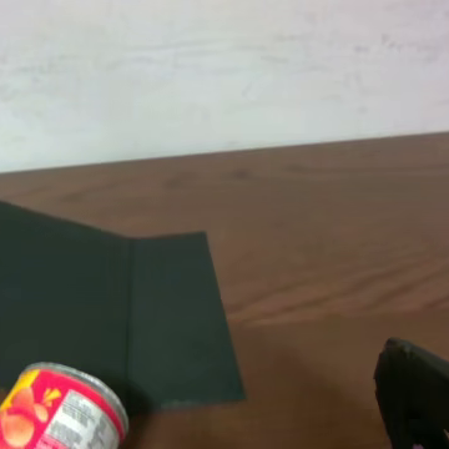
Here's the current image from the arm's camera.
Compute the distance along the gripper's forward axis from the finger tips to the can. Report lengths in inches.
2.6 inches forward.
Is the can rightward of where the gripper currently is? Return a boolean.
false
